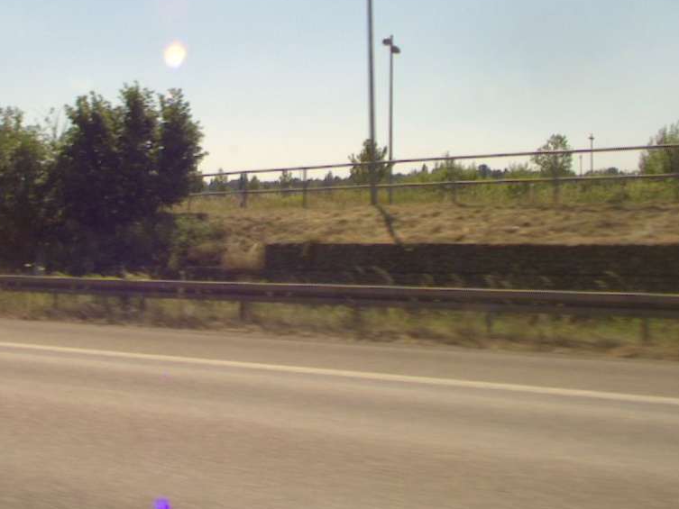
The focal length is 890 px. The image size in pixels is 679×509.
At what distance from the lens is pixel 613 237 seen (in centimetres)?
1615

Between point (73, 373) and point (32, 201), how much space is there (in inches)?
446

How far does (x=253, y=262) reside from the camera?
1779 cm

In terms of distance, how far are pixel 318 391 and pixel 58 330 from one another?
21.8ft

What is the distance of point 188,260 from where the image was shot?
1867cm

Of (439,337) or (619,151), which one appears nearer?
(439,337)

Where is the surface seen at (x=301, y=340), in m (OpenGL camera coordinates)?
(-0.60, -1.22, -13.31)

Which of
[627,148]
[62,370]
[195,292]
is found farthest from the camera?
[627,148]

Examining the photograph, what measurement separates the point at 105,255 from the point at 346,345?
860 cm

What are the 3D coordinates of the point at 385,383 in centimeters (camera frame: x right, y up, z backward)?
(44, -130, -964)

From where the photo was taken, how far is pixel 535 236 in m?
16.6

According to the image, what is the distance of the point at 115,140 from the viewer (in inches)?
797

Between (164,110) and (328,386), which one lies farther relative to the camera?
(164,110)

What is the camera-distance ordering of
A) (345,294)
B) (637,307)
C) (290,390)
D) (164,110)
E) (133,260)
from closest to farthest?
(290,390)
(637,307)
(345,294)
(133,260)
(164,110)

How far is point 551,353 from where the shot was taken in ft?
40.6

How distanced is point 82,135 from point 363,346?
10126 millimetres

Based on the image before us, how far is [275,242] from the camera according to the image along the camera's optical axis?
1789 centimetres

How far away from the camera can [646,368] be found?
37.7 feet

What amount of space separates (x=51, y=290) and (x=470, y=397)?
9606mm

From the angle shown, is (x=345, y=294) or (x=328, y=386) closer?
(x=328, y=386)

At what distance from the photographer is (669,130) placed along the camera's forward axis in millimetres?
48145

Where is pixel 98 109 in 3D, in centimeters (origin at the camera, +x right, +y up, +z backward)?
(-570, 332, -2036)

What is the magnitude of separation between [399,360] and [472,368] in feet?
2.89
